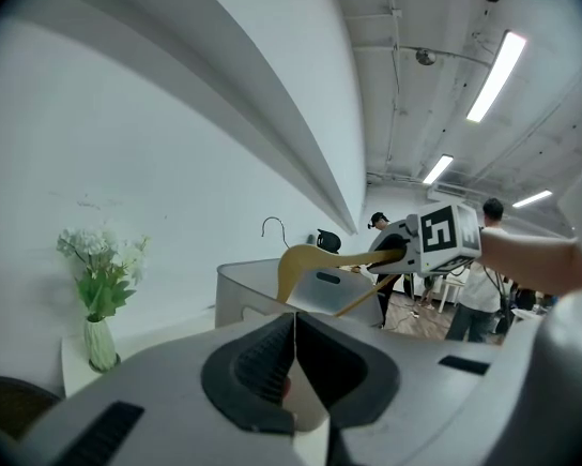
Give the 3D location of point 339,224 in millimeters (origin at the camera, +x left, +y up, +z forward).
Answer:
(-778, 136, 2512)

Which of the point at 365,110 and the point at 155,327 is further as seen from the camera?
the point at 365,110

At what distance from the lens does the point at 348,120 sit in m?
1.202

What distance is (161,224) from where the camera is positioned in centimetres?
32.8

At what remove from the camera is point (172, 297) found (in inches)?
14.69

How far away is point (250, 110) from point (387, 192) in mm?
4886

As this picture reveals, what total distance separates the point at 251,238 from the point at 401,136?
3.503 metres

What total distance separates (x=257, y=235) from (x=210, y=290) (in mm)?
296

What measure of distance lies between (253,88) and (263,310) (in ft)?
1.939

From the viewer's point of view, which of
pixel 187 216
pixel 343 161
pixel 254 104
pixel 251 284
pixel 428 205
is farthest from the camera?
pixel 343 161

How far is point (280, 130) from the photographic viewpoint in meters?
0.613

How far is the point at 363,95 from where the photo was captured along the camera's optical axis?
5.940 ft

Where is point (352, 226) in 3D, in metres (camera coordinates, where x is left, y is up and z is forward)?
(-1.269, 0.131, 3.201)

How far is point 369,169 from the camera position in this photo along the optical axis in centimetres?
393.4

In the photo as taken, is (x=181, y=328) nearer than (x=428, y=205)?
No

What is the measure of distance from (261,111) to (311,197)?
0.762 m

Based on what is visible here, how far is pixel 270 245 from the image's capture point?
0.794 metres

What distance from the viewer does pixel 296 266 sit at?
27.8cm

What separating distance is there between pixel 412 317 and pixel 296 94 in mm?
3680

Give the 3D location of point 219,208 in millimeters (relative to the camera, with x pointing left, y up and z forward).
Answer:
(226, 78, 485)

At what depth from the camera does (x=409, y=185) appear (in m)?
3.980

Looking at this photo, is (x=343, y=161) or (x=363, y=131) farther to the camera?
(x=363, y=131)

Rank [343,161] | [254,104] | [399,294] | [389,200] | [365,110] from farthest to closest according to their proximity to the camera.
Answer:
1. [389,200]
2. [399,294]
3. [365,110]
4. [343,161]
5. [254,104]
